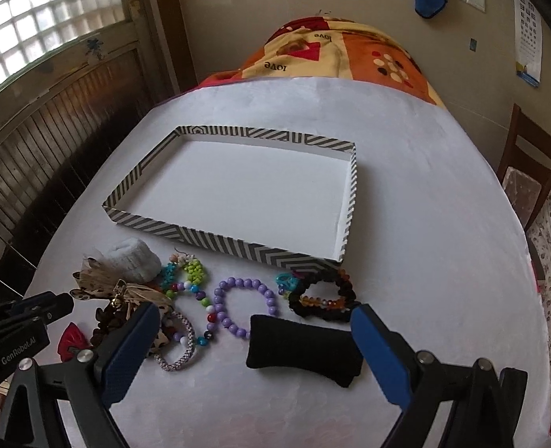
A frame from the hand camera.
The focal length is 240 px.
> Assess if point (232, 412) is at a larger distance from the camera than point (235, 31). Return a boolean.
False
> For my depth test, please say which of point (221, 154) and point (413, 310) is the farther object.
Point (221, 154).
> Looking at this photo, what's the depth of point (340, 242)?
About 10.8 inches.
> Taking depth into account, what's the distance between point (413, 310) and point (340, 242)?
About 4.7 inches.
> the depth at point (315, 70)?
About 19.0 inches.
